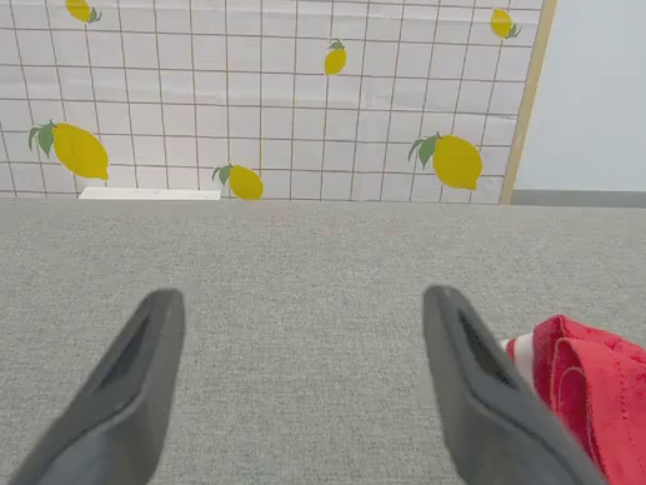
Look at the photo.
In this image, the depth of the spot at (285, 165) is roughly 968 millimetres.
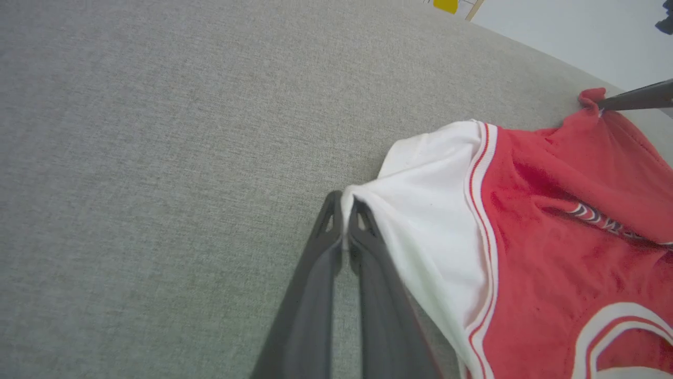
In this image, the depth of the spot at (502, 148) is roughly 182 millimetres.
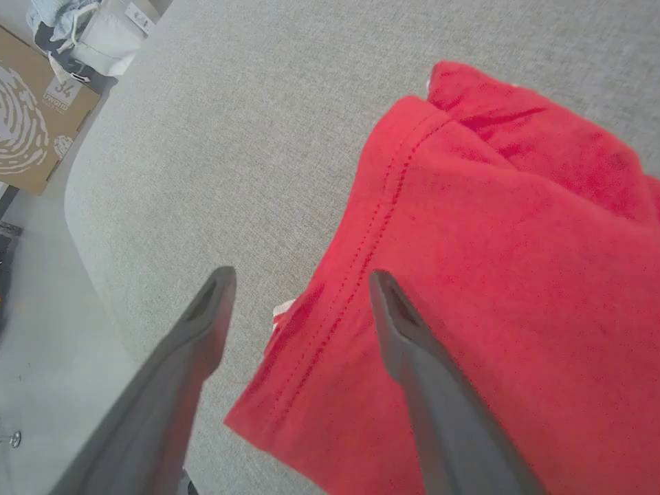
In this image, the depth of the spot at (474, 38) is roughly 172 millimetres.
